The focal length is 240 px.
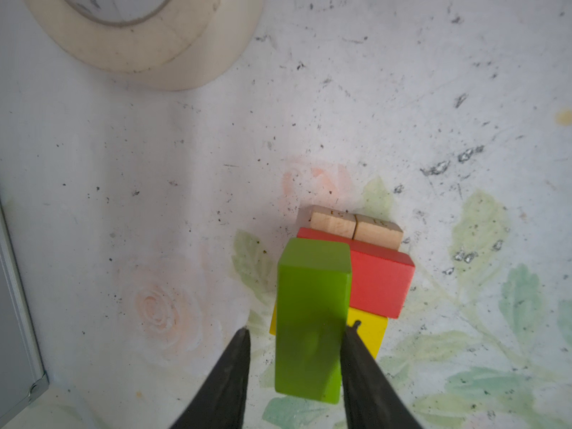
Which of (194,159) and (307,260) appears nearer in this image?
(307,260)

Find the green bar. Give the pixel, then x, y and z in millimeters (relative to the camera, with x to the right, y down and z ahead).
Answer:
(310,315), at (10, 38, 98)

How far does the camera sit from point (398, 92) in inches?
4.86

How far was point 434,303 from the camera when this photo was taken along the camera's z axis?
147 mm

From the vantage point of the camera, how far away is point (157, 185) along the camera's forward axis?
0.550 feet

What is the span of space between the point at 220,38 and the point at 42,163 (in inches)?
6.62

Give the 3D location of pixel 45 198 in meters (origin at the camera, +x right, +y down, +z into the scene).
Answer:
(-0.182, -0.011, 0.191)

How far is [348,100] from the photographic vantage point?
129 millimetres

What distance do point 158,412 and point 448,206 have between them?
0.918 feet

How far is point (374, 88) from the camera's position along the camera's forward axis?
125 millimetres

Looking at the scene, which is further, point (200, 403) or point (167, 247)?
point (167, 247)

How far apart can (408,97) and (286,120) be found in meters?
0.067

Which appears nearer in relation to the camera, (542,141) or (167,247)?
(542,141)

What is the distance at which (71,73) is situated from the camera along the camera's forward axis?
0.160 metres

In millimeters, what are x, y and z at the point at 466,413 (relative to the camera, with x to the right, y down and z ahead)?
(122, 125, 162)

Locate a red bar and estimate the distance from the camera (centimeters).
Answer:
(377, 278), 12.0 centimeters

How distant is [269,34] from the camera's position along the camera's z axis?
0.130m

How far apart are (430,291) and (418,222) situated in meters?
0.042

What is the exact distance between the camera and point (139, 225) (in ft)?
0.587

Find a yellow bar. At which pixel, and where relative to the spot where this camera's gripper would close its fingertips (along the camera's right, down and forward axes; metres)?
[370,331], offset (0.042, 0.010, 0.033)
